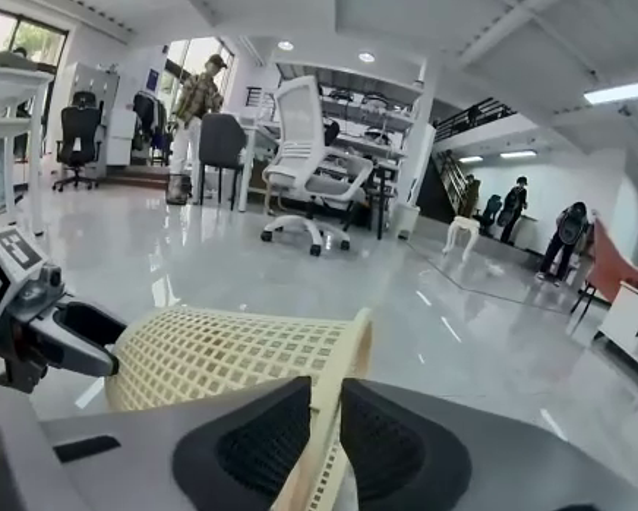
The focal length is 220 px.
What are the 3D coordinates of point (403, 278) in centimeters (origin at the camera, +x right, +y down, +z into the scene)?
(44.4, 12.0, 111.7)

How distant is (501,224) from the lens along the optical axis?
13.057 ft

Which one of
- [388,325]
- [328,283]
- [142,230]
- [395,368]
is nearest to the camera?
[395,368]

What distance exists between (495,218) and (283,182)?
238.47 inches

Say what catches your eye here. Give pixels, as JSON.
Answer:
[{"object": "wastebasket", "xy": [218, 344]}]

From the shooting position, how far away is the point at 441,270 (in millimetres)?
1456

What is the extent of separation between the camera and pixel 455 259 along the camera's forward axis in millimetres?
1974

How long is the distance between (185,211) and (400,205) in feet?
7.048

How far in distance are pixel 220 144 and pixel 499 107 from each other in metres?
6.338

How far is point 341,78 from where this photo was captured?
8.157 feet

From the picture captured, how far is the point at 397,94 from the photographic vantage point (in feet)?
8.339

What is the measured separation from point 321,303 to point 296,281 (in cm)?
16.1

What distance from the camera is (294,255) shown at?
1.124m

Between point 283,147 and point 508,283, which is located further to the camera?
point 508,283

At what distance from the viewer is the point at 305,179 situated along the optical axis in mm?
1016

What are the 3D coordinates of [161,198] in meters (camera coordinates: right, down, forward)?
(-1.692, -0.639, 2.120)

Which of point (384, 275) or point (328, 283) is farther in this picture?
point (384, 275)

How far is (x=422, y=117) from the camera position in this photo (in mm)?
2650
